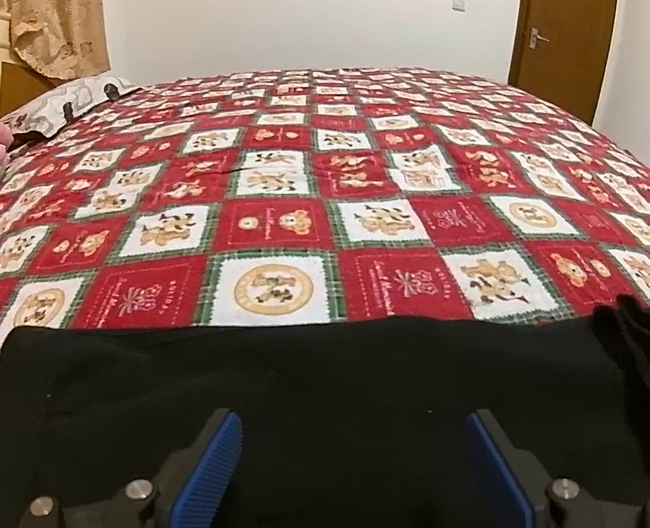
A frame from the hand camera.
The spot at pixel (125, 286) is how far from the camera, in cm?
24.5
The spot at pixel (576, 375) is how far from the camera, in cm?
16.0
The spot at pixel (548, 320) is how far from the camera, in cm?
22.4
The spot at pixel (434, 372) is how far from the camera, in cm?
16.8
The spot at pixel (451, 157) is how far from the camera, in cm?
47.2
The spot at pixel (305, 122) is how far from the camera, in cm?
59.0
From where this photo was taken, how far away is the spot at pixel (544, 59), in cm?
200.7
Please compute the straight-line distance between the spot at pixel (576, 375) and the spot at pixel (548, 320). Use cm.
7.1
